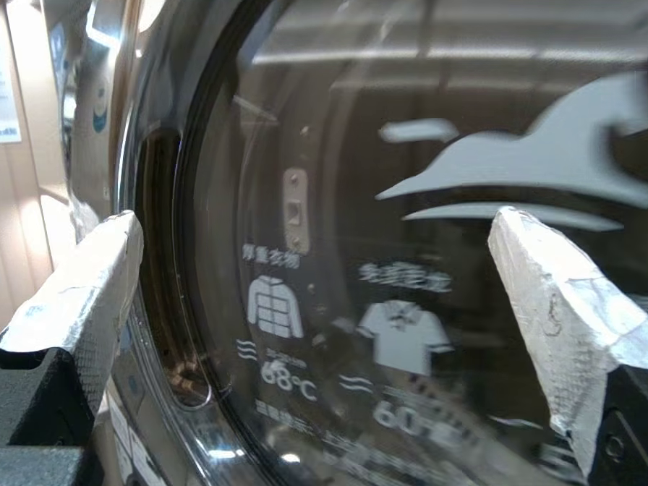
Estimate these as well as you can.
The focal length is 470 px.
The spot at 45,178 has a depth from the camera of 148cm.
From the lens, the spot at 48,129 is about 146cm away.
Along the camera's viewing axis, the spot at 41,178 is 147cm out.
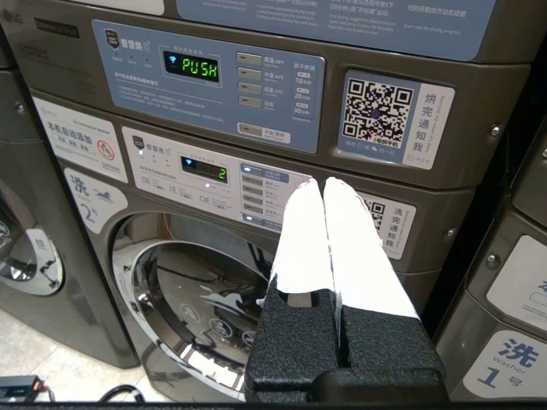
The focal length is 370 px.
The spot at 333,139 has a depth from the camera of 39cm.
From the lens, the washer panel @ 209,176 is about 50cm away.
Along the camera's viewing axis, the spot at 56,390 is 120cm out.
